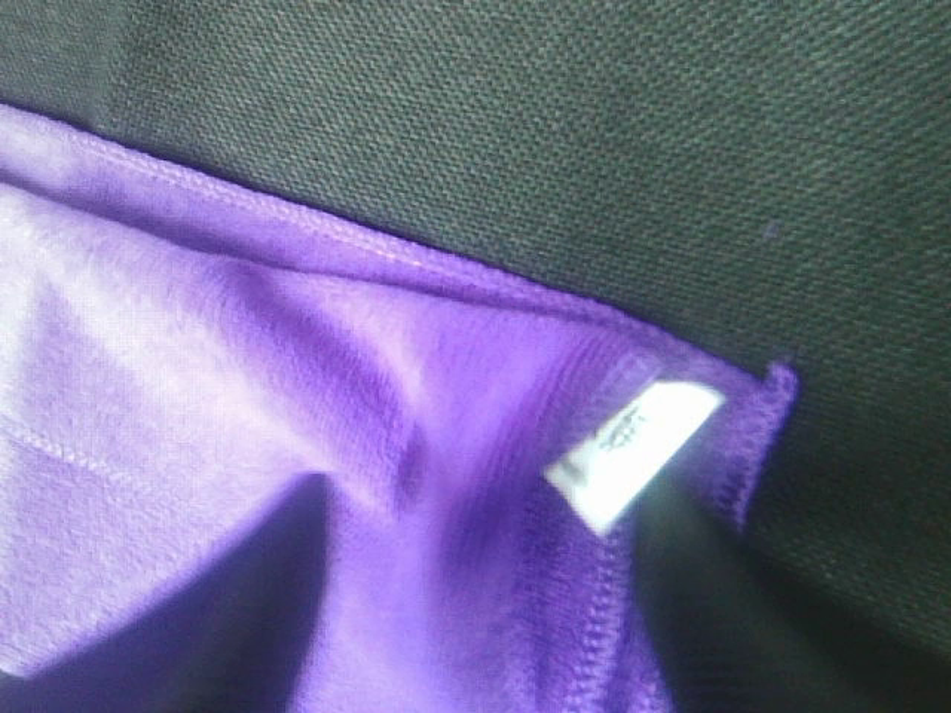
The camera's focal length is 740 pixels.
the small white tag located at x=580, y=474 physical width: 1.1 cm
